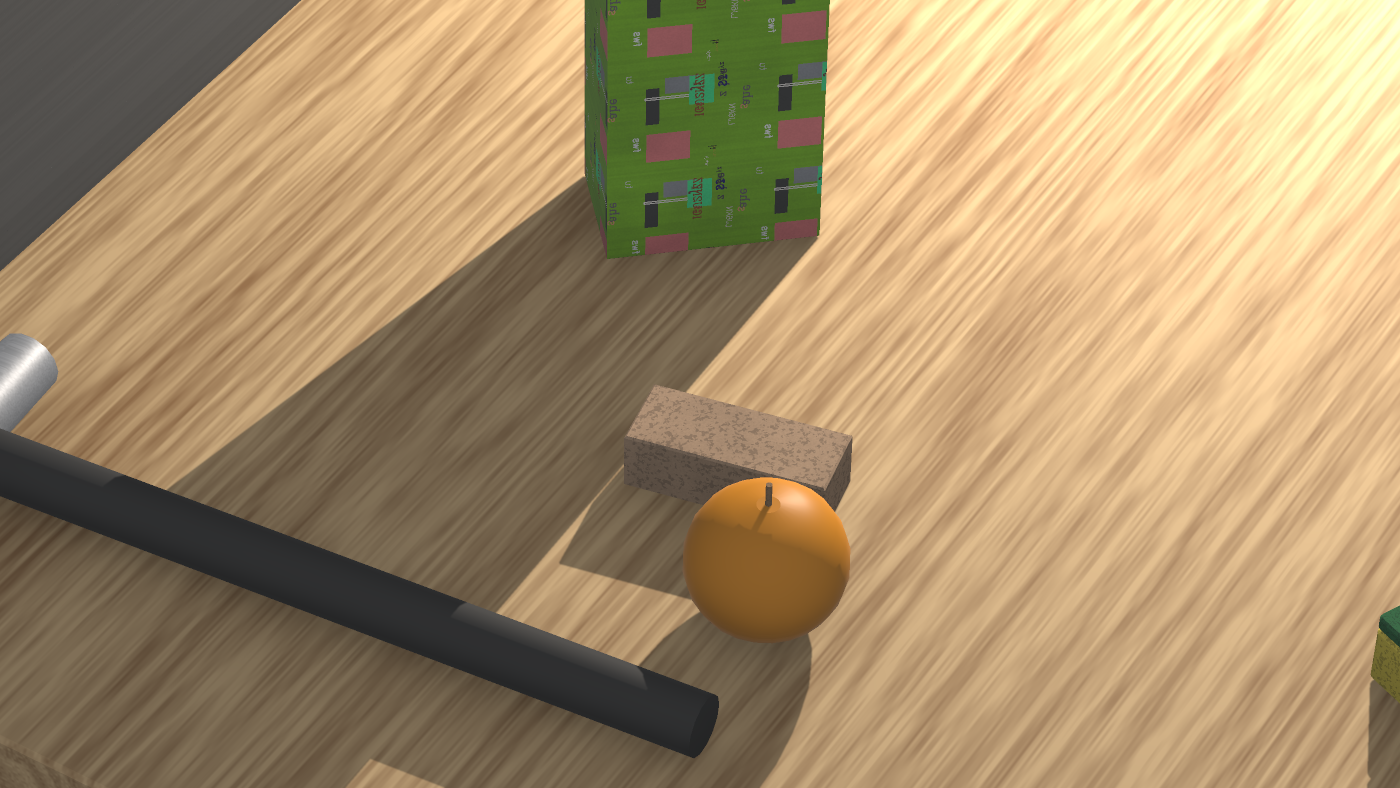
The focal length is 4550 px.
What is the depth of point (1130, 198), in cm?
191.1
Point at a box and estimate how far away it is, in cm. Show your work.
Position in the image: (728, 449)
Edges: (628, 431), (846, 488)
Size in the image = √((846 - 628)² + (488 - 431)²) = 225 px
True size ≈ 8.7 cm
Depth = focal length × true size / size in the image = 4550 × 8.7 / 225 = 175.9 cm
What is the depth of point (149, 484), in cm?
174.1
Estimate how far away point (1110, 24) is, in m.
1.998
